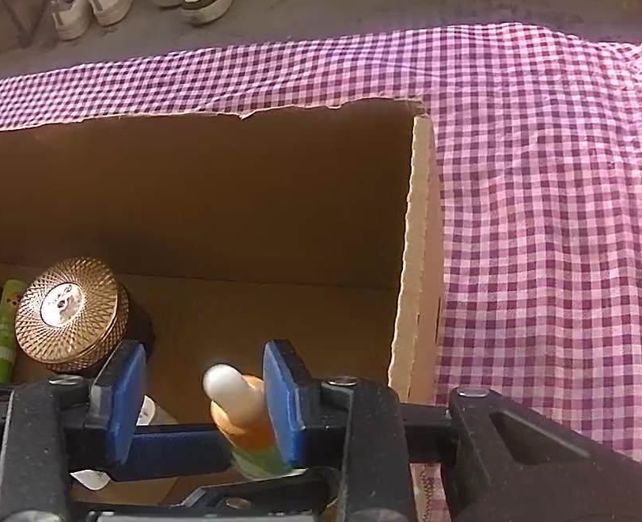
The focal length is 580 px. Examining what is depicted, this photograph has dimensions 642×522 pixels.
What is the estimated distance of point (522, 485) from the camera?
2.76 inches

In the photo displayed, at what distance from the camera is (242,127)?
0.190 meters

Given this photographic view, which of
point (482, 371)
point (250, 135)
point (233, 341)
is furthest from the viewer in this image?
point (233, 341)

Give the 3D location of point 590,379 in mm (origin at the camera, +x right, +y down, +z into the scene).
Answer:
(113, 49, 224)

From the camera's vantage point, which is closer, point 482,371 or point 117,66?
point 482,371

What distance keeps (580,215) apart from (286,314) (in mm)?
146

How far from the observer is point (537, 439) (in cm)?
8.8

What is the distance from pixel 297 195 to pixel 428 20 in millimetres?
1000

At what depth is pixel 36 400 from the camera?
84 mm

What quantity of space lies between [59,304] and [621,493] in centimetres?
23.3

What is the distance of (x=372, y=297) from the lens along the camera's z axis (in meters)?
0.258

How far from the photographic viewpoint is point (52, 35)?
4.478 ft

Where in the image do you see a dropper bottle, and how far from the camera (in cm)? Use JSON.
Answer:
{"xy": [248, 424], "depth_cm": 13.4}

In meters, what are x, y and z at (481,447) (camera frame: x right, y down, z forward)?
(0.024, 0.027, 0.080)

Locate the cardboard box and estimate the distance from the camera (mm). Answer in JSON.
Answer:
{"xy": [172, 189], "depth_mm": 224}

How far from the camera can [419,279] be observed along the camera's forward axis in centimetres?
14.4

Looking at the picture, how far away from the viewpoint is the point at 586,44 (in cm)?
31.9

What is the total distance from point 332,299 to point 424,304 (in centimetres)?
11.8

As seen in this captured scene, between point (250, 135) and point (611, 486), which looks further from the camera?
point (250, 135)
